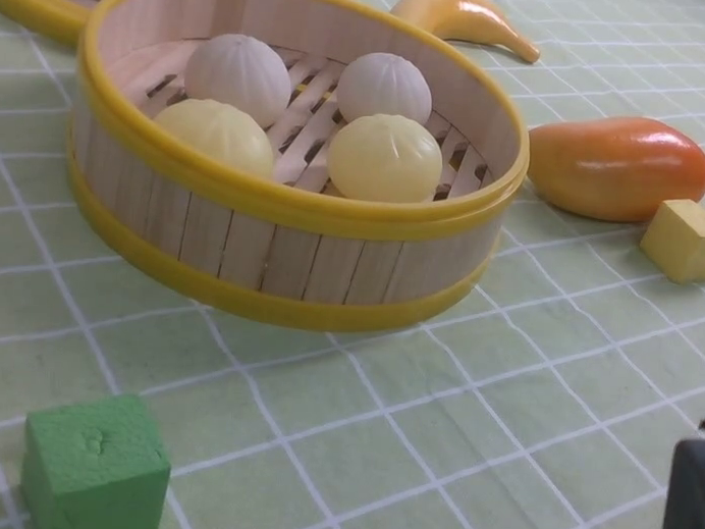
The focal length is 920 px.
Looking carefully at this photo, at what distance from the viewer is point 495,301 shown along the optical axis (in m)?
0.46

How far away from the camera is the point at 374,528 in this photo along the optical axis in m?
0.33

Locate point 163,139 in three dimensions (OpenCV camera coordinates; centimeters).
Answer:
(-7.5, -5.0, 37.2)

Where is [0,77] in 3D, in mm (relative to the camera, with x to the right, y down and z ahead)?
(-182, -97, 494)

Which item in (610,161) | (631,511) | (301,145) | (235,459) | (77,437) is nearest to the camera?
(77,437)

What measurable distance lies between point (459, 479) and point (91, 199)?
0.20 metres

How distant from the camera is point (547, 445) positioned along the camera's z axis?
15.19 inches

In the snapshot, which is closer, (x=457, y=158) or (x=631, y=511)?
(x=631, y=511)

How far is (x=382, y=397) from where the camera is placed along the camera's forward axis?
38.3cm

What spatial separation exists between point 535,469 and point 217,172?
0.18 metres

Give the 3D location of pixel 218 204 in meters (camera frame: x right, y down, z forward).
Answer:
(-0.054, -0.024, 0.374)

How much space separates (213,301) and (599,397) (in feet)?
0.59

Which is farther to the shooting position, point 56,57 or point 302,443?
point 56,57

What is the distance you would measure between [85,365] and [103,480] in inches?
3.44

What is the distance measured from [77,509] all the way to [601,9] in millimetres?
768

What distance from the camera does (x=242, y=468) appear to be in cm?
33.6

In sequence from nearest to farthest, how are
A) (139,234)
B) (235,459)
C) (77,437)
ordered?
(77,437) → (235,459) → (139,234)

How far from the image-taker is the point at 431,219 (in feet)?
1.27

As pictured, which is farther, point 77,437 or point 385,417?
point 385,417

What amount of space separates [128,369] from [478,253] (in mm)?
171

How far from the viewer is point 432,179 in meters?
0.44

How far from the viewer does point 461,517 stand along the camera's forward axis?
34.3 cm

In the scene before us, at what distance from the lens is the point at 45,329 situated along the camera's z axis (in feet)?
1.20
